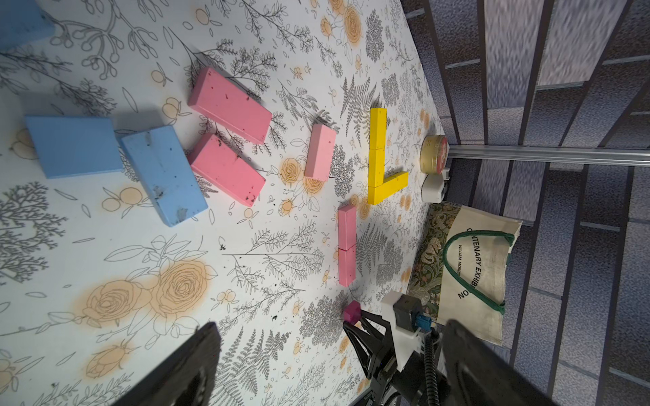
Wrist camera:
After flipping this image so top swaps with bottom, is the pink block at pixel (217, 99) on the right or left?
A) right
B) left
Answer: B
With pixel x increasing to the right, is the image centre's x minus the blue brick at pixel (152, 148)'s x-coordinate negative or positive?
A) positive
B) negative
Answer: A
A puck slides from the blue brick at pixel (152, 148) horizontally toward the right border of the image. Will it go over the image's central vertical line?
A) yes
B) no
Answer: A
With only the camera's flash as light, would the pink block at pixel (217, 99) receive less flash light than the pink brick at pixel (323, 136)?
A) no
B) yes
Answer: A
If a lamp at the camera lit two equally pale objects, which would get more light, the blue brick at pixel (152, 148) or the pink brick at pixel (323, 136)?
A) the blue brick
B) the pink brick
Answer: A
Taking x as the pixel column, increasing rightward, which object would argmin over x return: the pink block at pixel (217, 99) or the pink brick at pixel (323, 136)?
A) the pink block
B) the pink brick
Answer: A
